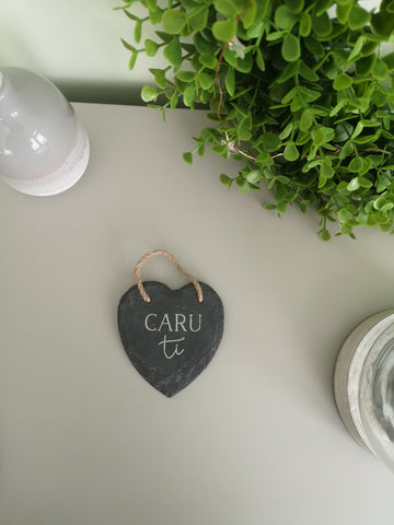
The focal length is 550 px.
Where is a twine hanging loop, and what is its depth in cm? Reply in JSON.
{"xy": [177, 267], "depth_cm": 51.3}
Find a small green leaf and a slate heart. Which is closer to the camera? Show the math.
Small green leaf: pixel (173, 53), depth ≈ 40.1 cm
Slate heart: pixel (170, 333), depth ≈ 49.6 cm
Compare the depths: 40.1 < 49.6
Closer: small green leaf
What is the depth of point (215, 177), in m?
0.55
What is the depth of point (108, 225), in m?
0.53
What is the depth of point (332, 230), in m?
0.54
